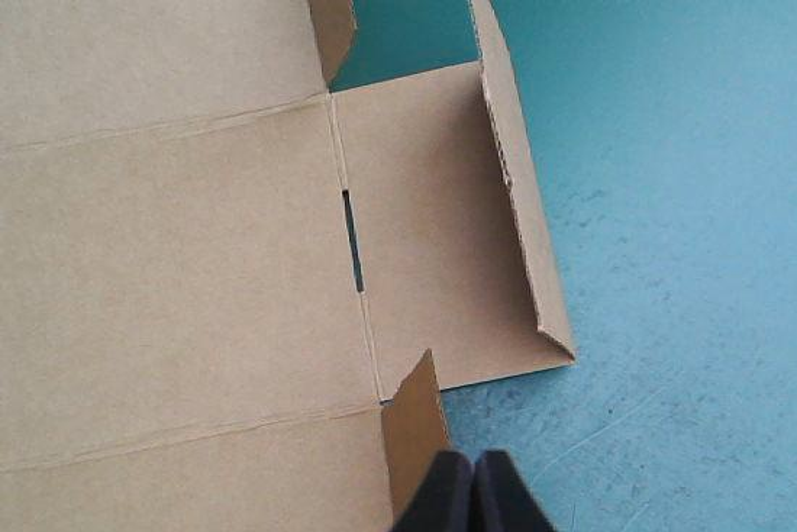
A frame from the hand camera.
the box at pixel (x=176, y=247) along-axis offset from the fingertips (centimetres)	27.7
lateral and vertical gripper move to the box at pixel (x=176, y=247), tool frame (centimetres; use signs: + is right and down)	[-15.8, 3.2]
